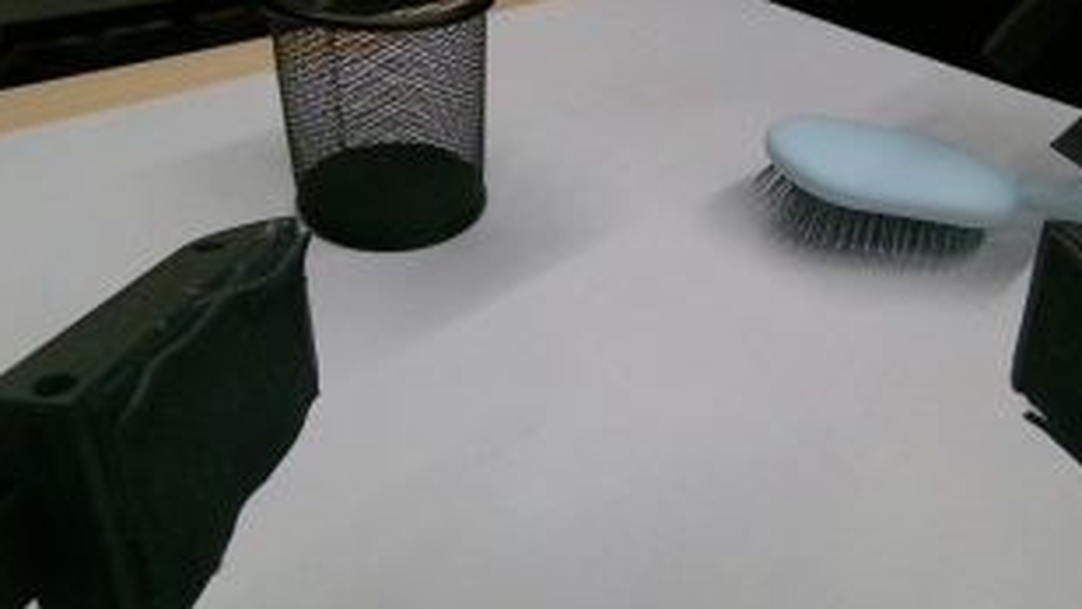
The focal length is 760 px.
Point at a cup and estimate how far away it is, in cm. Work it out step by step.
Location: (379, 92)
Opposite edges: (281, 101), (484, 101)
Apparent size = 484 − 281 = 203 px
True size ≈ 7.6 cm
Distance from the camera = focal length × true size / apparent size = 760 × 7.6 / 203 = 28.5 cm
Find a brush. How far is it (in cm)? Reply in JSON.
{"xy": [887, 173], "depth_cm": 33.7}
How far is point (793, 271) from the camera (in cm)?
33.4
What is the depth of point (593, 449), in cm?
24.3
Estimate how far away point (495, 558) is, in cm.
20.9
